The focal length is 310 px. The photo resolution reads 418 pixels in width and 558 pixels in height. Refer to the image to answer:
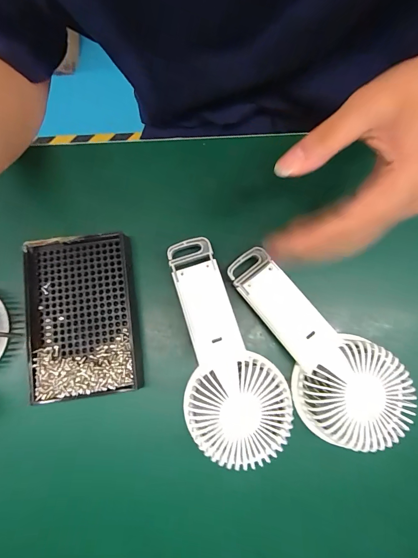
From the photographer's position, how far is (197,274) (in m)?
0.265

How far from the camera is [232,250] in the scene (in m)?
0.298

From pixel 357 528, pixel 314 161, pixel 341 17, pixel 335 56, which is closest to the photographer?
pixel 314 161

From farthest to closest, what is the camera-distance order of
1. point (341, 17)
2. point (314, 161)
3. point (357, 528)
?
1. point (357, 528)
2. point (341, 17)
3. point (314, 161)

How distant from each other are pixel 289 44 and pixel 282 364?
10.61 inches

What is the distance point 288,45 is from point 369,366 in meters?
0.267

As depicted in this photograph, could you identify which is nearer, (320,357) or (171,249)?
(320,357)

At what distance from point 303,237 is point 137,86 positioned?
24.1 centimetres

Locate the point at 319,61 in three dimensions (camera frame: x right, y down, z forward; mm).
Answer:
(95, -187, 268)

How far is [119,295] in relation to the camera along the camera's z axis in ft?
0.903

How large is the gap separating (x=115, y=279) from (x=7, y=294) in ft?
0.368

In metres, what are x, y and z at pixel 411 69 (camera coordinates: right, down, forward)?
(0.117, -0.120, 0.179)

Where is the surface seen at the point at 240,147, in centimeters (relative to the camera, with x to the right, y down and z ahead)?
(3.0, -12.6, 29.7)

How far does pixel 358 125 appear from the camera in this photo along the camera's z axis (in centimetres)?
18.0

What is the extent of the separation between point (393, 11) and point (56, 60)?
12.20 inches

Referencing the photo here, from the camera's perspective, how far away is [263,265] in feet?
0.865

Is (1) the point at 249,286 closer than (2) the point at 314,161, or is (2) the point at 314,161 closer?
(2) the point at 314,161

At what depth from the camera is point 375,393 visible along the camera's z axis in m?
0.229

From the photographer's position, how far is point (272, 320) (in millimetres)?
256

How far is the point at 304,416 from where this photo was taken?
0.262 metres

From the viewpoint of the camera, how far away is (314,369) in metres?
0.245

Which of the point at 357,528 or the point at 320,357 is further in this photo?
the point at 357,528

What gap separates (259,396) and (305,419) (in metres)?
0.060
